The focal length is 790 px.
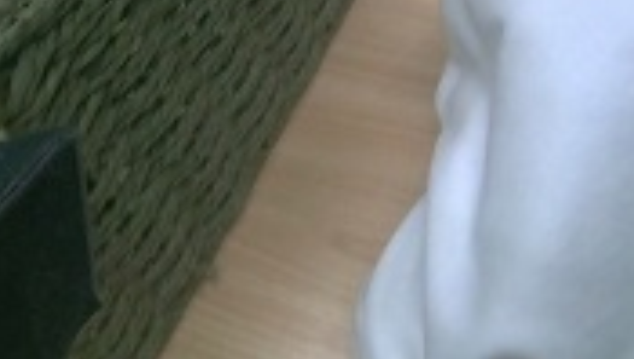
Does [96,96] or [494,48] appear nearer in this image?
[96,96]

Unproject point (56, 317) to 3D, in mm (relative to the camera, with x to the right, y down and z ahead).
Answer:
(-27, 14, 88)

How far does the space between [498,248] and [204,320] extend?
0.103m

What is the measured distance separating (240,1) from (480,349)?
12.0cm

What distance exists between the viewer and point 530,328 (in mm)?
167

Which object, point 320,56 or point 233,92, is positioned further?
point 320,56

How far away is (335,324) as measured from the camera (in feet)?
0.773

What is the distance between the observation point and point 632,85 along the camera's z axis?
0.174m

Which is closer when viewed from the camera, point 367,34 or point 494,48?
point 494,48

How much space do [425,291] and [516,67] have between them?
59 millimetres

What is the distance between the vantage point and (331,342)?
0.765ft

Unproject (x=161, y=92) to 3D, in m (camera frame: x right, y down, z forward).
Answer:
(-0.040, -0.023, 0.206)

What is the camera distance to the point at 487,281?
176mm

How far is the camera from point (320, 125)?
0.274 metres

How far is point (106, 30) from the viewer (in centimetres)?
18.1

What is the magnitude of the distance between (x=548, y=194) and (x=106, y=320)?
11.7cm

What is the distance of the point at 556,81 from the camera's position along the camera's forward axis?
180 mm
